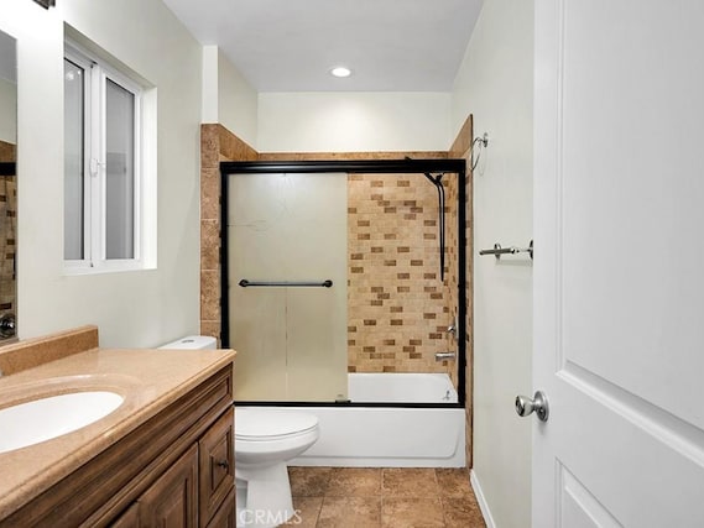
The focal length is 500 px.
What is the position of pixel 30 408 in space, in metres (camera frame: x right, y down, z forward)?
(-0.78, 0.35, 1.22)

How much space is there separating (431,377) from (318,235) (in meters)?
1.44

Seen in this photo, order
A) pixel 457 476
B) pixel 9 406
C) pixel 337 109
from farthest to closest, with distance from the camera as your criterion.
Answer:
pixel 337 109 > pixel 457 476 > pixel 9 406

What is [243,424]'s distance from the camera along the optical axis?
242 cm

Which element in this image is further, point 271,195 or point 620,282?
point 271,195

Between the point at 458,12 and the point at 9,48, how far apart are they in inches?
78.8

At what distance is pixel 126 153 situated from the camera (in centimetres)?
228

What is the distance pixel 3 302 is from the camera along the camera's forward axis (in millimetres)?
1456

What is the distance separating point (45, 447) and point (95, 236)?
134cm

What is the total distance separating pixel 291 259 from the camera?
3061 millimetres

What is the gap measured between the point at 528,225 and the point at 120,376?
4.47 ft

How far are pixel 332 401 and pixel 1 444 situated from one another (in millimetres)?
2110

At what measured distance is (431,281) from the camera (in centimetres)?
373

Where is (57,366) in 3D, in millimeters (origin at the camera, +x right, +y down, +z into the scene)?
(-889, 310, 1509)

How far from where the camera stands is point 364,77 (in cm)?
350

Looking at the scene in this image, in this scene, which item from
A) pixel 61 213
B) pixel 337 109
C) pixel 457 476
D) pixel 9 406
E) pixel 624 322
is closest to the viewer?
pixel 624 322

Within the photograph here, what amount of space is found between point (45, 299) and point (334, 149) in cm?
264

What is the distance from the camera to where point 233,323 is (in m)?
3.08

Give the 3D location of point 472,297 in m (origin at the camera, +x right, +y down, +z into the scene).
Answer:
(0.70, 0.19, 2.90)

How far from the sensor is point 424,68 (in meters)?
3.32

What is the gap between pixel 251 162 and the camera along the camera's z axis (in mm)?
3002

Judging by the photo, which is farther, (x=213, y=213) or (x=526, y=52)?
(x=213, y=213)

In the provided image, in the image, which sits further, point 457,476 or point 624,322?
point 457,476
